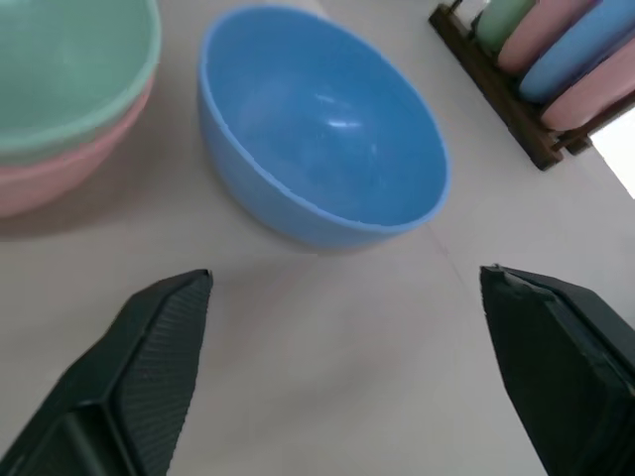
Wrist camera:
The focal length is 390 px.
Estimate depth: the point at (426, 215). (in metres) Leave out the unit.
0.185

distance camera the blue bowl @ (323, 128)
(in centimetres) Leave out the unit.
23.7

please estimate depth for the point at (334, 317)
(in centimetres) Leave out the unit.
19.9

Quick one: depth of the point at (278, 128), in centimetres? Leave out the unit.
22.5

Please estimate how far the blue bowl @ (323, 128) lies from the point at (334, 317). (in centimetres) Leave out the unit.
11.3

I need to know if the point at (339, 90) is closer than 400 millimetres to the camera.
Yes

